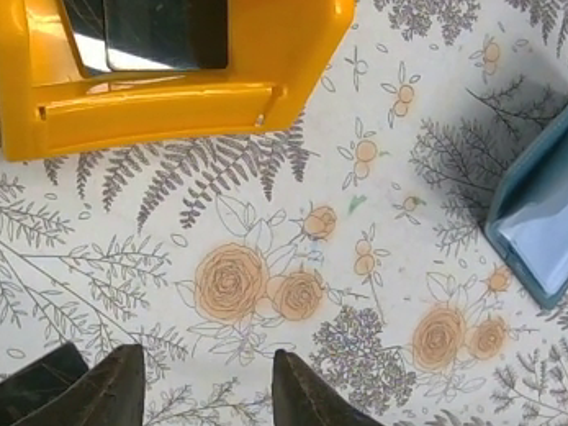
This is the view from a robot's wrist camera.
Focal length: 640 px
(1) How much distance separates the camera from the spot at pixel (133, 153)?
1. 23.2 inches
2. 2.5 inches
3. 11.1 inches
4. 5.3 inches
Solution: 3
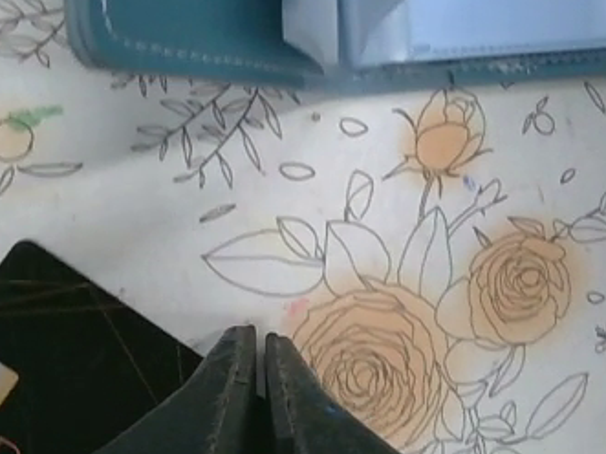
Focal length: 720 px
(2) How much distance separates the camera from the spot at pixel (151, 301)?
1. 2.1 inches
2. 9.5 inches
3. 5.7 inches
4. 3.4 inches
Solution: 3
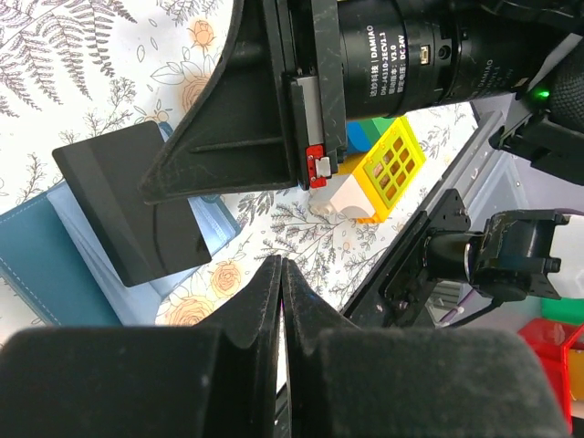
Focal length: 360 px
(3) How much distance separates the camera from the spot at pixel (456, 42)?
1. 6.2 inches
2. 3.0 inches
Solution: 1
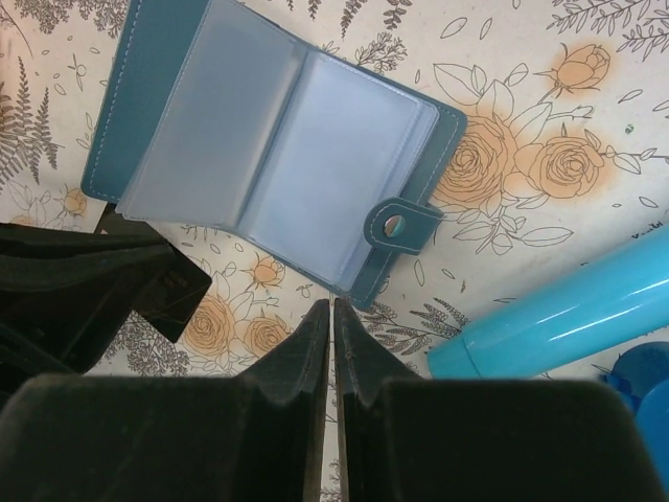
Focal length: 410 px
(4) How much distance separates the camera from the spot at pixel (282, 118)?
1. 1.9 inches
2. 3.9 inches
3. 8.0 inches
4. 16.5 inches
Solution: 3
